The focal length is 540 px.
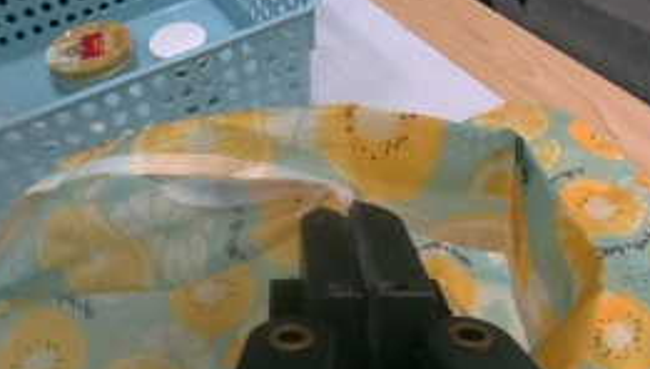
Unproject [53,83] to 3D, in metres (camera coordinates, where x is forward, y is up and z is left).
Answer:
(0.429, 0.081, 0.218)

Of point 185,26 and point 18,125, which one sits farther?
point 185,26

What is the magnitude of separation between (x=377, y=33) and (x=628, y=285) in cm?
27.7

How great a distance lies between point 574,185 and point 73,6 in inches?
16.40

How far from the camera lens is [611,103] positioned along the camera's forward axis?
1.382 feet

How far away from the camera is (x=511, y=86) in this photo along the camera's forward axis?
1.444 feet

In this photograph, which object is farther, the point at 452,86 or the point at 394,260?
the point at 452,86

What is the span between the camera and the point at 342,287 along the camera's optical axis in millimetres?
81

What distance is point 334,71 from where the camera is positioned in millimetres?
434

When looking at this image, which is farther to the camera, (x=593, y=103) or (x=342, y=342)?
(x=593, y=103)

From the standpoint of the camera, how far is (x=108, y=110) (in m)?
0.318

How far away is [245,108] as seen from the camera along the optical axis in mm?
376

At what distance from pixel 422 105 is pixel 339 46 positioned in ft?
0.318

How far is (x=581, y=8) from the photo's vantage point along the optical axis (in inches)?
62.71

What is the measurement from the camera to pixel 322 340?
70mm

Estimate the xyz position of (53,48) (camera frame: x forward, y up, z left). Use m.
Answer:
(0.431, 0.109, 0.218)

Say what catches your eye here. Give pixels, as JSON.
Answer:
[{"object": "cloth", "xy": [197, 295]}]

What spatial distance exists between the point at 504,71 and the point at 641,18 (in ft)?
4.440
